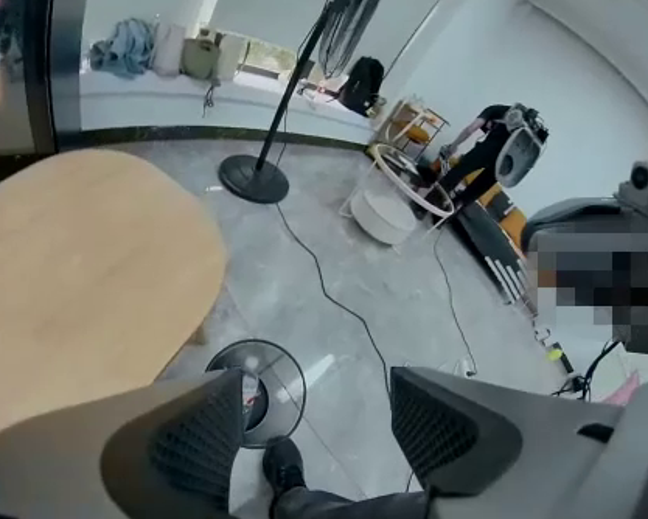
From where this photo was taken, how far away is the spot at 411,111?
Depth: 202.6 centimetres.

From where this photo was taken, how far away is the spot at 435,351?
Depth: 117.3 centimetres.

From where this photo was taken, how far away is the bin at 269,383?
Depth: 71.6 centimetres.

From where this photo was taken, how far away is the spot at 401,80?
Depth: 181.5 centimetres.

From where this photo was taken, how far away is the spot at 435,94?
Depth: 214.5 centimetres.

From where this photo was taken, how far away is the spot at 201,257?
Depth: 37.0 centimetres.

